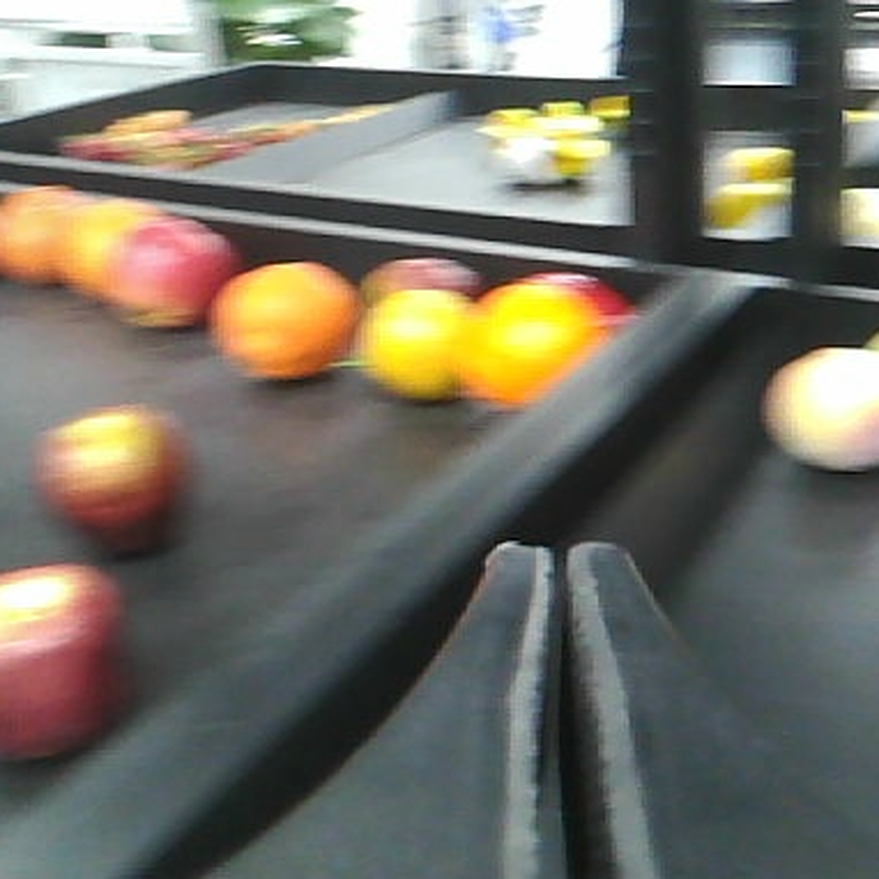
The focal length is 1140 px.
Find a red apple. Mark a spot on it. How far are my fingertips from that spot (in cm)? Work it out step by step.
Where the fingertips would meet: pixel (556, 634), depth: about 12.0 cm
Red apple: pixel (26, 663), depth: about 47.5 cm
Forward = object depth - fingertip depth = 47.5 - 12.0 = 35.5 cm
Right of the fingertips: about -21.8 cm
Down from the fingertips: about 9.9 cm
Straight-line distance = sqrt(forward^2 + right^2 + down^2) = sqrt(35.5^2 + (-21.8)^2 + 9.9^2) = 42.8 cm
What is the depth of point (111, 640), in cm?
50.5
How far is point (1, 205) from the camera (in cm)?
123.9
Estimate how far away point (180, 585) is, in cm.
62.9
